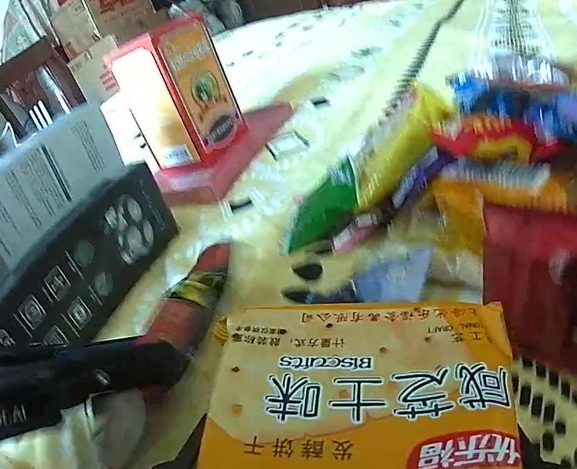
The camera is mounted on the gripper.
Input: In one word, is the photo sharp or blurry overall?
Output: Blurry
Input: Check whether the distance from the camera to point 423,313 is below 20 centimeters. Yes or no?
Output: yes
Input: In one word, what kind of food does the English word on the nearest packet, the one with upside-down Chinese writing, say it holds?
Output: Biscuits
Input: how far away is the flat orange biscuit packet at pixel 362,425 from the camera in this shot
Output: Close to 8.6 centimeters.
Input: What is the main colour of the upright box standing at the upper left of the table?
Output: Red and orange
Input: Compute the depth of point 357,207 in camera coordinates.
Output: Approximately 24.6 centimeters.
